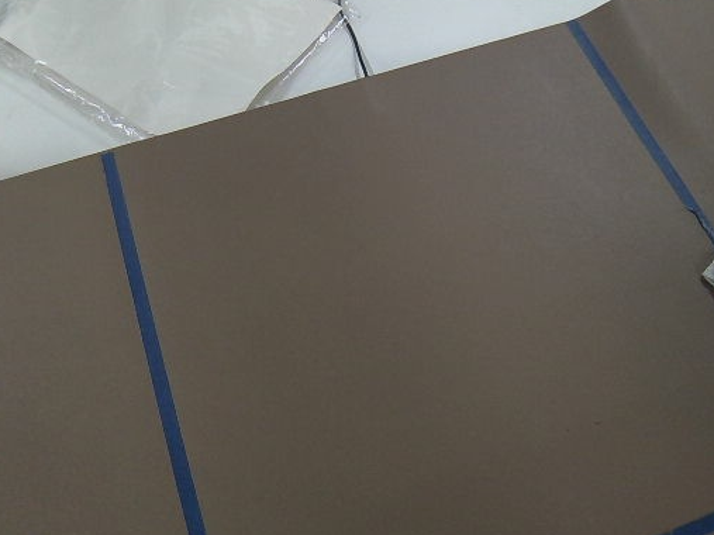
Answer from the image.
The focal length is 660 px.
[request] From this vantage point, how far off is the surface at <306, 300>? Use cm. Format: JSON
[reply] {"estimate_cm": 45.7}
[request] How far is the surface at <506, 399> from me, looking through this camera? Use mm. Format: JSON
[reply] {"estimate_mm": 421}
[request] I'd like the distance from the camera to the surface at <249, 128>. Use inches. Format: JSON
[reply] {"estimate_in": 20.6}
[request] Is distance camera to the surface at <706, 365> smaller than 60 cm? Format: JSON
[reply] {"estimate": true}
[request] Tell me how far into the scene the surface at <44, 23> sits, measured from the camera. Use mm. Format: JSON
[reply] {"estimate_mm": 711}
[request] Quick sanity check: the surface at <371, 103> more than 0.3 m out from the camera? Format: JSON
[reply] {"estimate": true}
